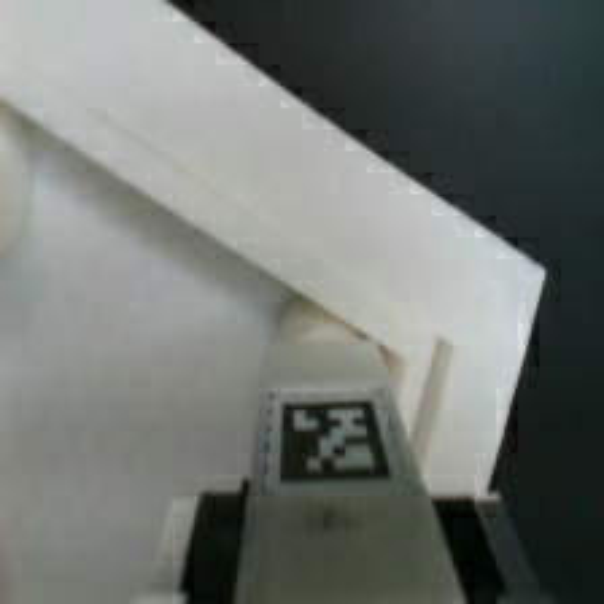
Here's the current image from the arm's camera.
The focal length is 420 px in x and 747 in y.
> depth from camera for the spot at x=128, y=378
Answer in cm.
14.5
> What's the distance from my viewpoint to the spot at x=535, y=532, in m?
0.160
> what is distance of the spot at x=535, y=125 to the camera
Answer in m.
0.139
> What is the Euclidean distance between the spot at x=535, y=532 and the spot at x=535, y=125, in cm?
8.5
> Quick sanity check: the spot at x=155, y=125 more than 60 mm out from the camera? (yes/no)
yes
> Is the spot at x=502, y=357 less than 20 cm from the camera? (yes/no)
yes
